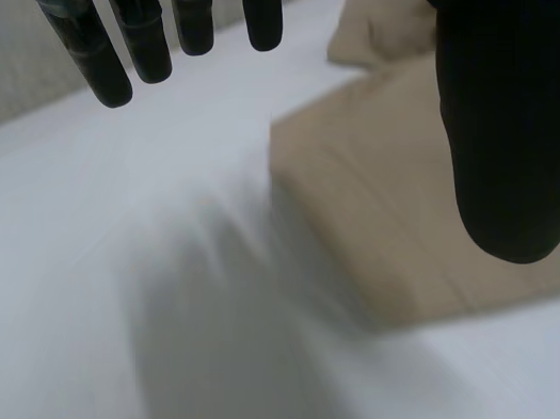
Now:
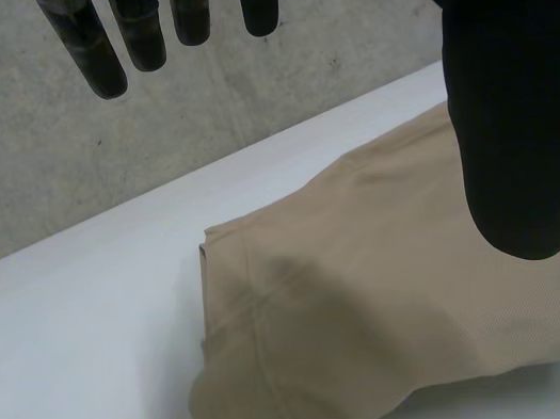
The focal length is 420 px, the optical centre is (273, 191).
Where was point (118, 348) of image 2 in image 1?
[98, 213]
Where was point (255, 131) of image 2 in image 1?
[227, 16]
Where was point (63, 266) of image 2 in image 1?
[35, 144]
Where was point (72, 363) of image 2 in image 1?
[54, 226]
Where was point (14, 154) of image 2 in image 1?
out of view
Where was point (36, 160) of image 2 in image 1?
out of view
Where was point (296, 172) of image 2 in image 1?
[268, 57]
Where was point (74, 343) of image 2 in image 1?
[54, 211]
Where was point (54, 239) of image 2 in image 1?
[22, 120]
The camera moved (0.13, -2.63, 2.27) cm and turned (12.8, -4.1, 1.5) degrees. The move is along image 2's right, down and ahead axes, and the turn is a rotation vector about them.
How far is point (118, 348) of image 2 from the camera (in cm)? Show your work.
In image 1: (98, 213)
Lens distortion: small
Corrected for the turn = (98, 213) rotated by (-12.8, 4.1, -1.5) degrees = (128, 312)
Parallax in y = 312 - 348 = -36 px
Pixels from centre = 312 - 191 = 121 px
Depth = (focal length * move down - pixels from centre * move ahead) / parallax = (420 * (-2.63) - 121 * 2.27) / (-36) = (-1104.6 - 274.67) / (-36) = -1379.27 / (-36) = 38.3 cm
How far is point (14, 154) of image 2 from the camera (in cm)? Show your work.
In image 1: out of view, so can't triangulate
Estimated depth ~ 59.2 cm
